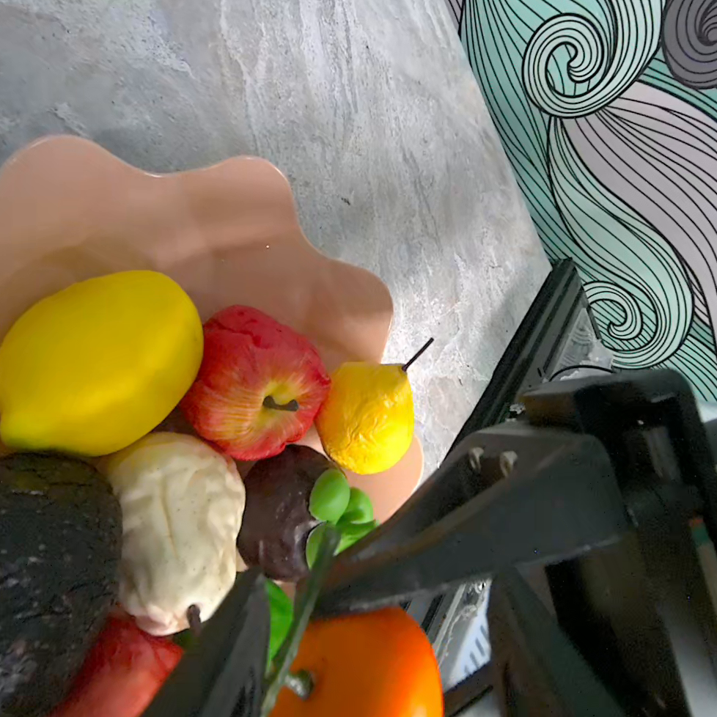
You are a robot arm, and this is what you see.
**Question:** To find the avocado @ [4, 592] in a copy of this photo flipped top-to-bottom, should you look on the right or left?
**Answer:** left

**Question:** If the photo is cropped starting at the upper edge, would the avocado be removed before the lemon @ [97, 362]?
**Answer:** no

**Question:** Which side edge of the image is the avocado not close to, right or left?
**Answer:** right

**Question:** Would a gripper nudging the lemon straight to the image's vertical midline push it left or right?
**Answer:** right

